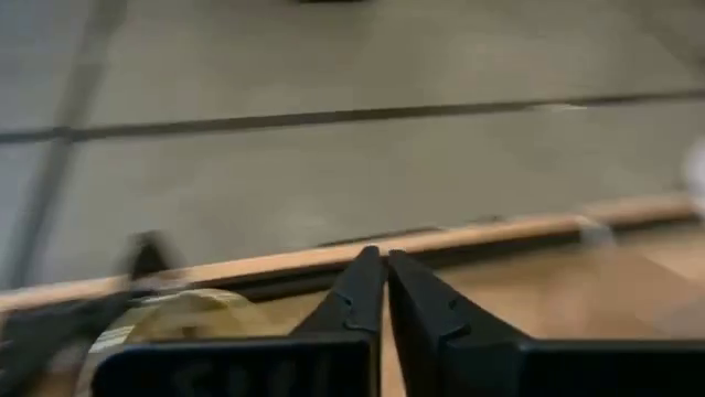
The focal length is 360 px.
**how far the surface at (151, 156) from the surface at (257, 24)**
Roughly 1048 mm.

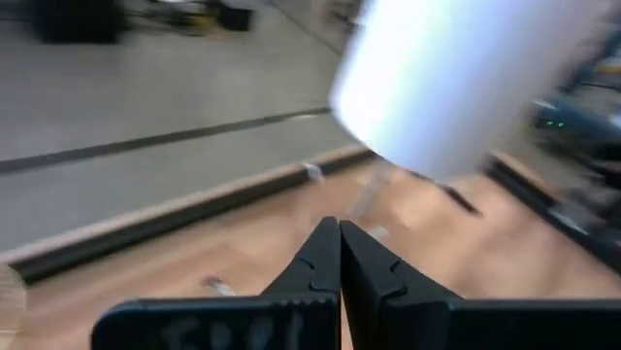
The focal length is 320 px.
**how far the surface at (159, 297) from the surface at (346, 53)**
Roughly 3656 mm.

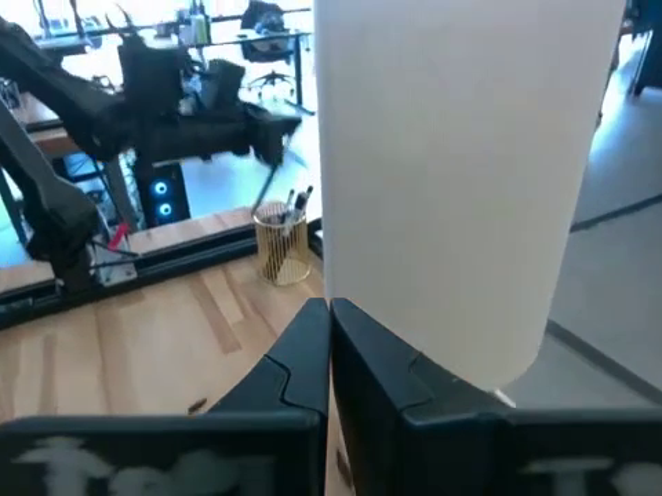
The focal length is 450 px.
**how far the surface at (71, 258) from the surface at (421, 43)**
Roughly 592 mm.

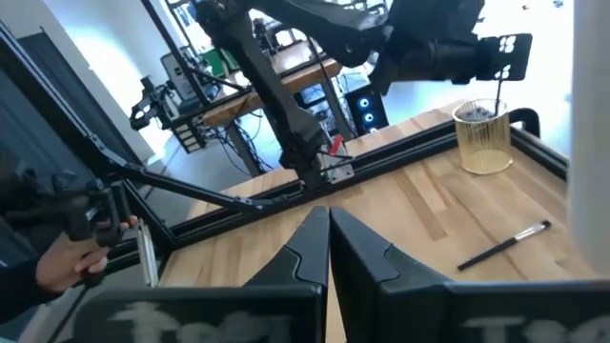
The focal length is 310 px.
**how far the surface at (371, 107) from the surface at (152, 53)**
Roughly 3120 mm.

